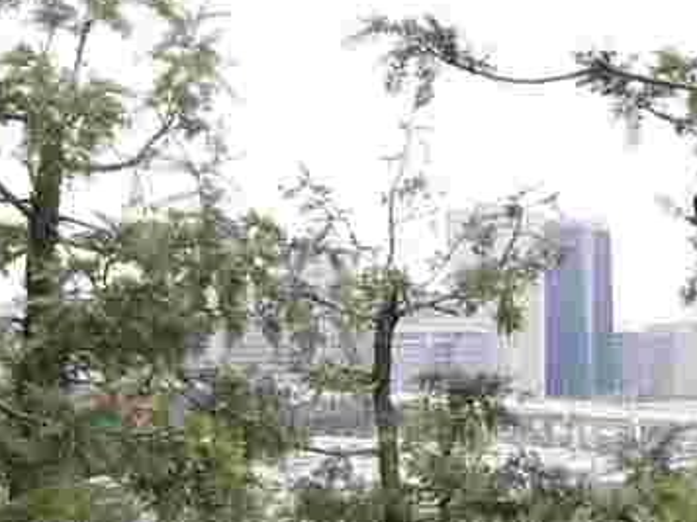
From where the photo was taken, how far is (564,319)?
6.45 metres

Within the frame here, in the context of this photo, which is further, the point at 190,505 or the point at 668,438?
the point at 190,505

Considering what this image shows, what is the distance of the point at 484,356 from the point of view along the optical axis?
18.8 ft

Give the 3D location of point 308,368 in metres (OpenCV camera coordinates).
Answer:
(-0.21, 0.61, 5.53)

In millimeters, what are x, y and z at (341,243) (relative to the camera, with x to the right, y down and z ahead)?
(-26, -99, 5648)

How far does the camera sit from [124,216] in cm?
586

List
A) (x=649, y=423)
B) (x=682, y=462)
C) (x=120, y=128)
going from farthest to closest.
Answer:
(x=120, y=128) → (x=649, y=423) → (x=682, y=462)

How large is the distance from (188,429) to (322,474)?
3.46ft

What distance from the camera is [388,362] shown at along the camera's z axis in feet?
17.8

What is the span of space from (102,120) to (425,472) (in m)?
2.67

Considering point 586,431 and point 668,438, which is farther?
point 586,431

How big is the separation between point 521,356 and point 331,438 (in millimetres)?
1261

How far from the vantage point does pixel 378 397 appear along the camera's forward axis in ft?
17.7

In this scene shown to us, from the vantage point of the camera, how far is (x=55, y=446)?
398cm

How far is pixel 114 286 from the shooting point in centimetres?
554

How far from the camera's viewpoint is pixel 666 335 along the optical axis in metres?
5.87

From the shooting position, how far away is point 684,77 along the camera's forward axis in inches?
129

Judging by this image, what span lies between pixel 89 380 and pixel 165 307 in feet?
2.29

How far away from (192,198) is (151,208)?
244 millimetres

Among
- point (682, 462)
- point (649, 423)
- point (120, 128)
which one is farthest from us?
point (120, 128)

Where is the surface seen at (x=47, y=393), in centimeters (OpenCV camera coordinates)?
(-126, 57, 433)

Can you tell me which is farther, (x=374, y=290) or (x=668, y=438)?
(x=374, y=290)

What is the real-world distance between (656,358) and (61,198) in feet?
12.6
